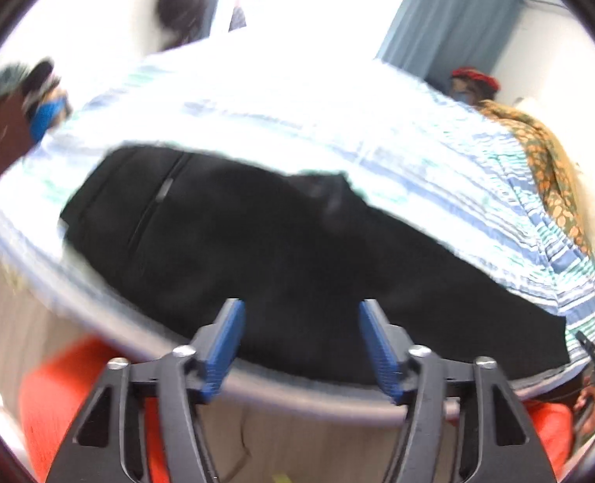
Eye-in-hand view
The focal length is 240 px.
### Give me the range from the camera to the pants at pixel 264,249. Answer in cm. No need to be exact.
Its depth is about 24 cm.

### From this vantage point, how far off is the spot at pixel 100,297? Answer in cm. No need to be exact.
It's 17 cm away.

### Estimate how far from the lens the spot at pixel 316,253 is. Answer in cm. No need to be exact.
I'd estimate 26 cm.

### For the log: distance between the spot at pixel 152,160 and the pants at pixel 264,249? Answer in cm. No need to be exact.
I'd say 20 cm.

### Has the spot at pixel 283,44 got more than 50 cm of space between it and the camera?
yes

